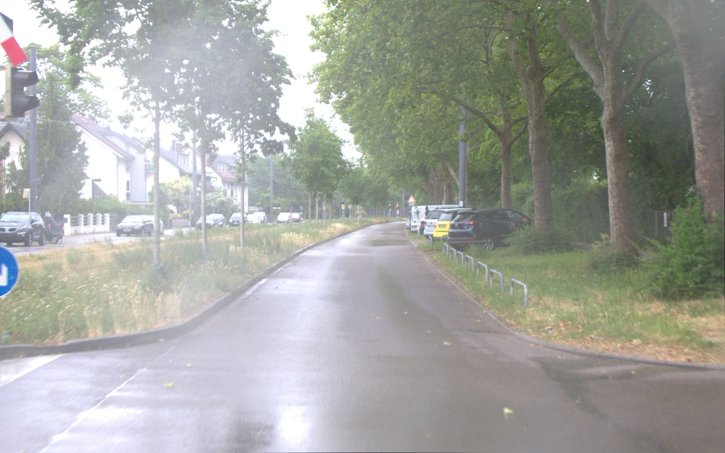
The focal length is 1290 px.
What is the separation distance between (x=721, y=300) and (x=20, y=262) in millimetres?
10402

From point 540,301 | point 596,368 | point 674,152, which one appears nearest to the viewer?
point 596,368

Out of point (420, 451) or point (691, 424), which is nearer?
point (420, 451)

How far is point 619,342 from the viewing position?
52.2 ft

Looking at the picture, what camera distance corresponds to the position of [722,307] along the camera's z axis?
18057 mm

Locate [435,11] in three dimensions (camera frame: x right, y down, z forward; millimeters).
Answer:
(2085, -5765, 35702)

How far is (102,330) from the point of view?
47.8 ft

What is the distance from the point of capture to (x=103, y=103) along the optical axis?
14.3m

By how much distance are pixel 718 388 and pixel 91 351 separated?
662 cm

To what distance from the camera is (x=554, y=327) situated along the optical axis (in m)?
17.8

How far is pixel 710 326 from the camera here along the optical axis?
53.1ft

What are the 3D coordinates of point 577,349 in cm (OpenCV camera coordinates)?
(260, 152, 1548)

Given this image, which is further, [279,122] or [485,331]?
[279,122]

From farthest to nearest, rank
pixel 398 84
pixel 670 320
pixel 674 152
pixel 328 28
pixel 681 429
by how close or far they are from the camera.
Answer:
pixel 328 28 > pixel 398 84 > pixel 674 152 > pixel 670 320 > pixel 681 429

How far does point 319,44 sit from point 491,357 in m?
37.7

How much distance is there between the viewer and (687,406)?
418 inches

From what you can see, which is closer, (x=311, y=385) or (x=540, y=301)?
(x=311, y=385)

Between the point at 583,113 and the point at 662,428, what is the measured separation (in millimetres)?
41906

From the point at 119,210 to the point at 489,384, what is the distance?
4881 mm

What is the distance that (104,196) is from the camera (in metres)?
14.4

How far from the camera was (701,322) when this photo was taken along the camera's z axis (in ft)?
55.3

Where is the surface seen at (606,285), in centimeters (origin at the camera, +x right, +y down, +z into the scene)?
(451, 117, 2372)

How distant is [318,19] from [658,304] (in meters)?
35.2
